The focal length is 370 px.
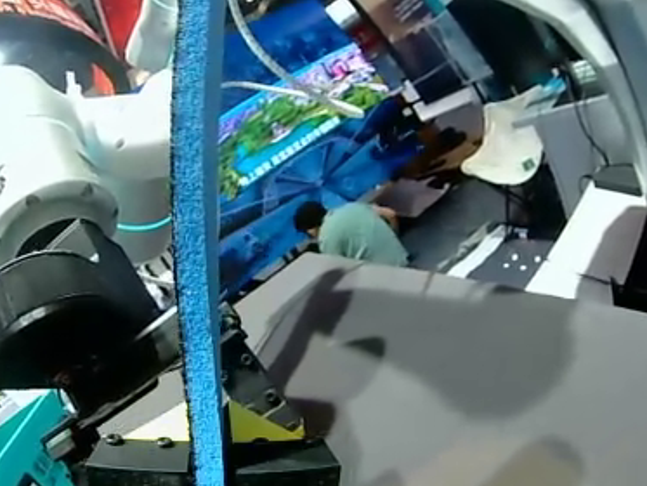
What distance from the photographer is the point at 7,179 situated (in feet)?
0.474

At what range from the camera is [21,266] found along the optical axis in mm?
98

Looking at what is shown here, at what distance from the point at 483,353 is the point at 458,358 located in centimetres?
2.5

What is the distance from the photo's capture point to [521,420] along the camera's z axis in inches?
8.48

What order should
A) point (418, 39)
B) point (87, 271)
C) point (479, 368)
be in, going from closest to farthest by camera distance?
point (87, 271) → point (479, 368) → point (418, 39)

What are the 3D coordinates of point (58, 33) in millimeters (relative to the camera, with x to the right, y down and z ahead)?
(-3462, -3134, 3573)

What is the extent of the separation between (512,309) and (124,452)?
0.350 m

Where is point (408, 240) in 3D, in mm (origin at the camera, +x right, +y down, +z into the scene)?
(637, -25, 2692)

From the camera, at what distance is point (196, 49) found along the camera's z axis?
0.197ft

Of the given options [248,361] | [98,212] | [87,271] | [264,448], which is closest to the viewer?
[264,448]

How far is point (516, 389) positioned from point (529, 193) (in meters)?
1.993

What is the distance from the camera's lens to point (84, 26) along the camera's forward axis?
3.871 meters

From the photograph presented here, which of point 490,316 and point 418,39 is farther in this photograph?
point 418,39

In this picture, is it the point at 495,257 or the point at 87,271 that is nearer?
the point at 87,271

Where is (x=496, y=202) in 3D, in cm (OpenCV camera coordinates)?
(119.5, -28.2, 229.1)

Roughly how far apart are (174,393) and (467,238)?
6.518 feet

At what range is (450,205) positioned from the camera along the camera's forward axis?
2.757 metres

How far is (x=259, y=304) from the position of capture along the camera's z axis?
2.586 ft

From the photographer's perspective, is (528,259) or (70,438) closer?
(70,438)

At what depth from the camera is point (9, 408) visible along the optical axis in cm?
311.2

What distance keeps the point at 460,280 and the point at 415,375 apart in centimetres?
15.1

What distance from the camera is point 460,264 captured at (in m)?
1.965

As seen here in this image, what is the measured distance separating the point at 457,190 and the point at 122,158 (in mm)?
2975
